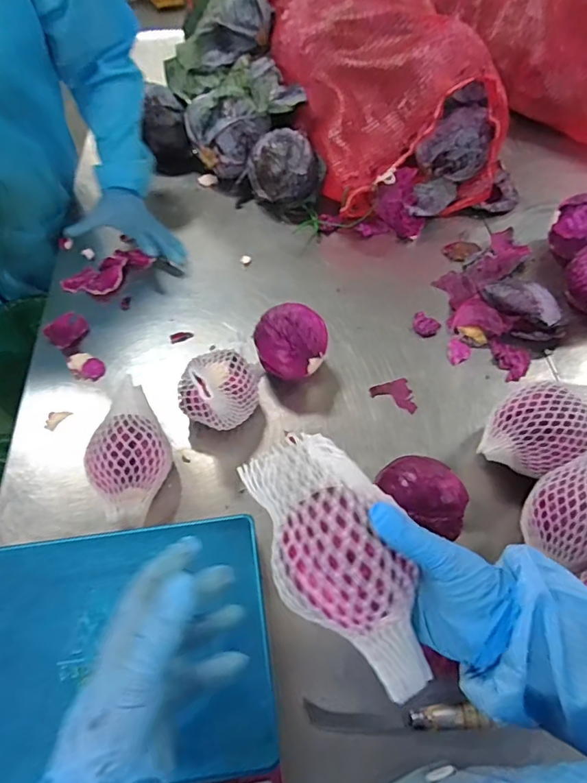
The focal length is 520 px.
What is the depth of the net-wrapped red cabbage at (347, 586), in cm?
36.5
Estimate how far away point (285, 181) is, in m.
0.913
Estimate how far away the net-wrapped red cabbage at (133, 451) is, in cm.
64.4
